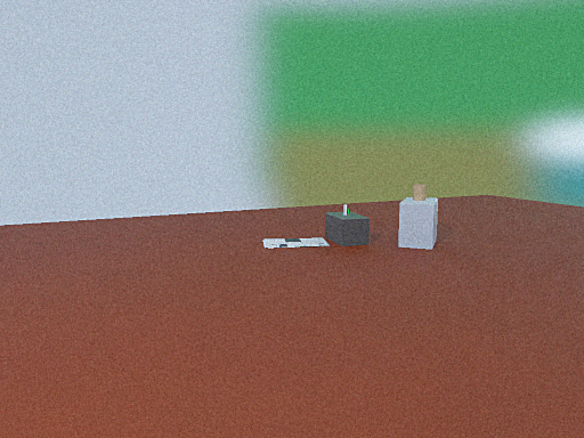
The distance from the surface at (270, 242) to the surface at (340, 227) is 9.7 cm.
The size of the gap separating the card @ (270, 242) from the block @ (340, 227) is 0.6 cm.
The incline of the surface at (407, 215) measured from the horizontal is 90 degrees.
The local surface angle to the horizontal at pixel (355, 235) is 90 degrees.
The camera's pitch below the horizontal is 9 degrees.
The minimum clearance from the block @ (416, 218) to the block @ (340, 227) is 3.9 cm.
